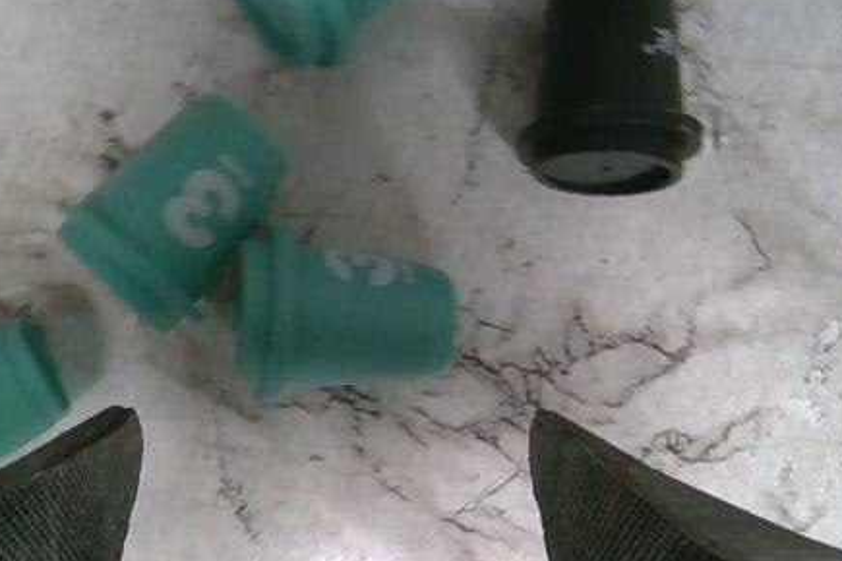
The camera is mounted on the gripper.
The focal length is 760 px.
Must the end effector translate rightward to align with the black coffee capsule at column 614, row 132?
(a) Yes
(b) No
a
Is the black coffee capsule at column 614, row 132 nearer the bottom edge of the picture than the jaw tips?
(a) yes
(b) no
b
